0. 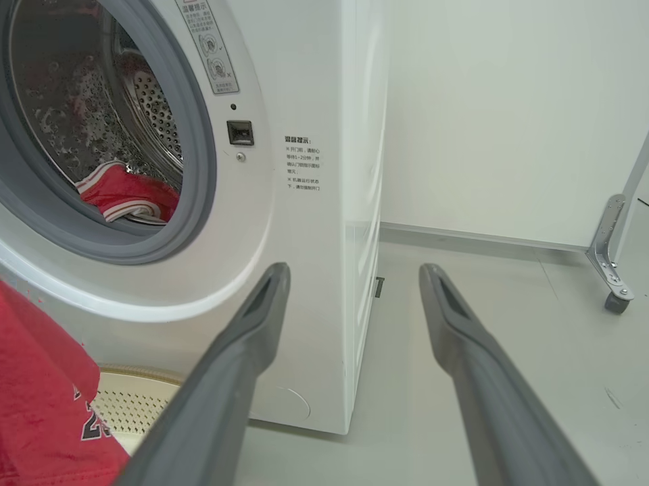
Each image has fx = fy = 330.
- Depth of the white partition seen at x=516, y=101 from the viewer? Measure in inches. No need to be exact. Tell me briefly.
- Around 27 inches.
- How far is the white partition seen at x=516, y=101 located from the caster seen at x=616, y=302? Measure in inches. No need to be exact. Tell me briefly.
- 20 inches
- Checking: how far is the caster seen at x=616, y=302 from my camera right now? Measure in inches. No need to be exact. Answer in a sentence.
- It's roughly 28 inches from the lens.
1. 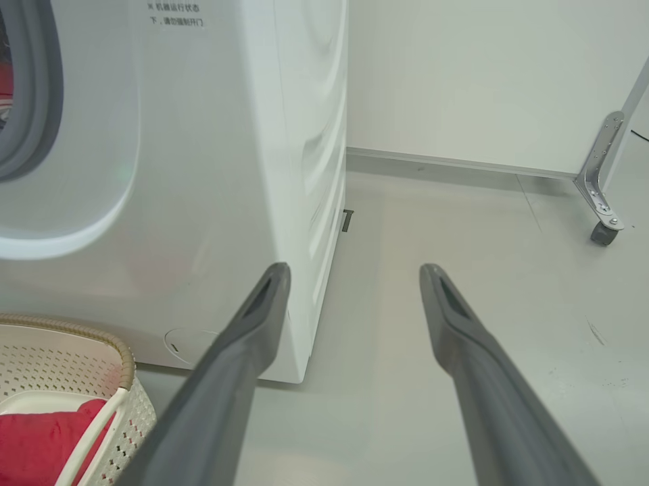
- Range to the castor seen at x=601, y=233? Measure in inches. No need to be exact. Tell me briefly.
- About 26 inches from the camera.
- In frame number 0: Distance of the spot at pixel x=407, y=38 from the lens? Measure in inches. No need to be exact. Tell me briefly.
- Somewhere near 27 inches.
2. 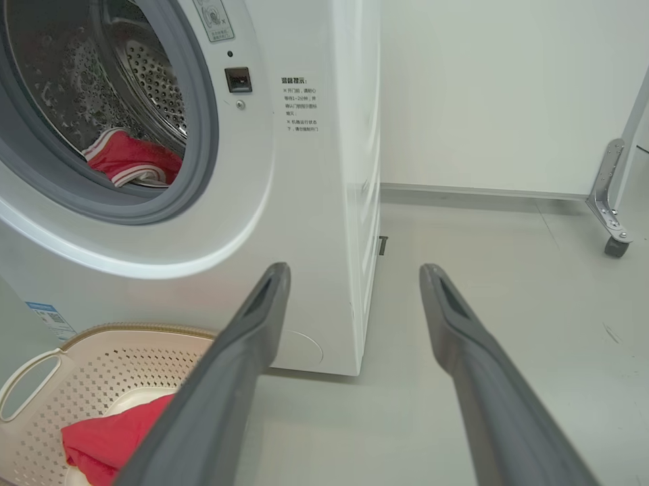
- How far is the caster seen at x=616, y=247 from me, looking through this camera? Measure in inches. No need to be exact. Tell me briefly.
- About 28 inches from the camera.
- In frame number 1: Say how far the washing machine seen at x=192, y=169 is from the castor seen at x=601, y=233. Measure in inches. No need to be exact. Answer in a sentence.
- The distance is about 31 inches.
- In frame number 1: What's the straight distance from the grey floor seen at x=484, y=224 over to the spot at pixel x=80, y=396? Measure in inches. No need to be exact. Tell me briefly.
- Around 31 inches, point to point.
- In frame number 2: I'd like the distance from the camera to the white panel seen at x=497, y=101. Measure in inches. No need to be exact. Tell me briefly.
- Roughly 30 inches from the viewpoint.
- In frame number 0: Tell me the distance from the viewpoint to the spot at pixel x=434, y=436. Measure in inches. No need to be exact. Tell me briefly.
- Depth: 20 inches.
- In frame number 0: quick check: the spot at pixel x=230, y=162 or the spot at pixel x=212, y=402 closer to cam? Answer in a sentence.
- The closer one is the spot at pixel x=212, y=402.
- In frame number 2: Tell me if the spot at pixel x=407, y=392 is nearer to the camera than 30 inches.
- Yes.
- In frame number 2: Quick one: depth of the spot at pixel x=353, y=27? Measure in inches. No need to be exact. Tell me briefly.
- Around 13 inches.
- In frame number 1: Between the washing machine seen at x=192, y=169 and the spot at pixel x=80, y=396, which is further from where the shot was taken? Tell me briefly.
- Farther: the spot at pixel x=80, y=396
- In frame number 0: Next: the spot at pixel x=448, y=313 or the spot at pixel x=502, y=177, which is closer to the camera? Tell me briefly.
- The spot at pixel x=448, y=313, by the look of it.
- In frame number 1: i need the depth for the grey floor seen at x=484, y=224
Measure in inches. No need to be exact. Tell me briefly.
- 29 inches.
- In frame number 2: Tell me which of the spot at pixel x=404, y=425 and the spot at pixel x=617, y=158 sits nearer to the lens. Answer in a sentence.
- The spot at pixel x=404, y=425 is in front.
